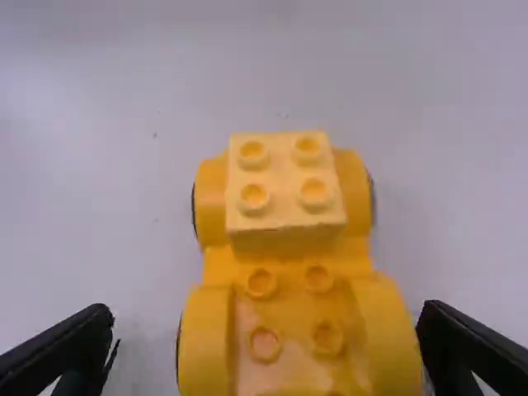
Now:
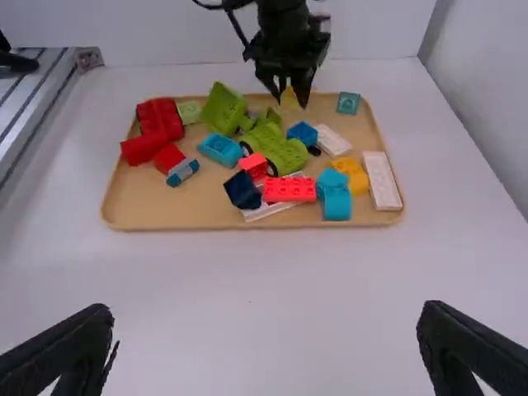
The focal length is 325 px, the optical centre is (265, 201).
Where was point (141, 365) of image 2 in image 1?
[151, 45]
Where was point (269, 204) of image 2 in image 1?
out of view
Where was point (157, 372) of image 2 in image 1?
[173, 47]
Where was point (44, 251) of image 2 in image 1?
out of view
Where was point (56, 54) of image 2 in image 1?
out of view
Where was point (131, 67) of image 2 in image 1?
out of view
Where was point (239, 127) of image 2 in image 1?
out of view
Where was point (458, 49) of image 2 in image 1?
out of view
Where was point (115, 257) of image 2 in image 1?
out of view
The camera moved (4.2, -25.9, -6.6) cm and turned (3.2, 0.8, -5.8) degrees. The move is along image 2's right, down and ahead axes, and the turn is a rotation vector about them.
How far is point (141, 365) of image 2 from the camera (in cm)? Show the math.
Match in image 1: (151, 45)
Lens distortion: small
With the camera's turn undone = (151, 45) rotated by (-3.2, -0.8, 5.8) degrees = (164, 55)
Disparity in y = 55 − 365 = -310 px
Pixels from centre = 55 − 201 = -146 px
Depth = (focal length × move down − pixels from centre × move ahead) ÷ disparity = (325 × (-25.9) − (-146) × (-6.6)) ÷ (-310) = (-8417.5 − 963.6) ÷ (-310) = -9381.1 ÷ (-310) = 30.3 cm
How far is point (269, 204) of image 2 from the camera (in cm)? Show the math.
Match in image 1: out of view, so can't triangulate
Estimated depth ≈ 40.0 cm
